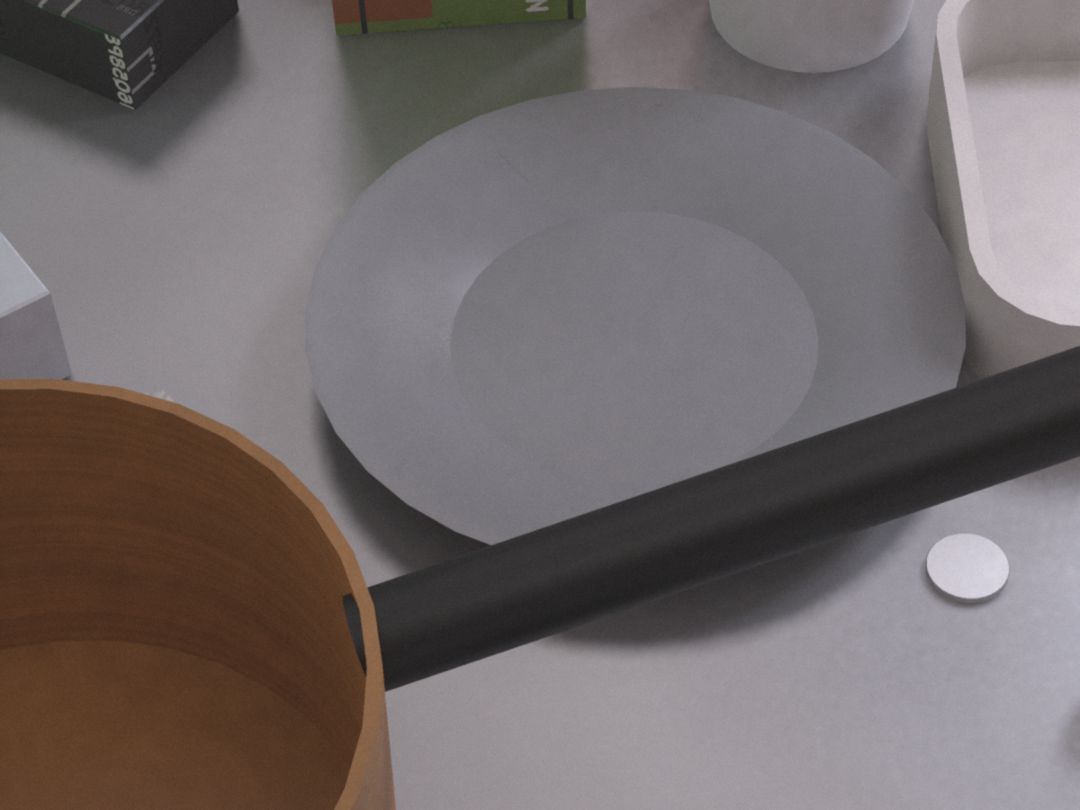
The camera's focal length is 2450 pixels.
- i need the depth for the coin at (967, 568)
[A] 39.6 centimeters
[B] 95.1 centimeters
[C] 147.4 centimeters
[D] 61.4 centimeters
- D
- how far away is the plate at (619, 303) from the camera in this shot
[A] 124.0 centimeters
[B] 67.5 centimeters
- B
- Is the spot at (853, 298) less than 30 centimeters out from the lens?
[A] No
[B] Yes
- A
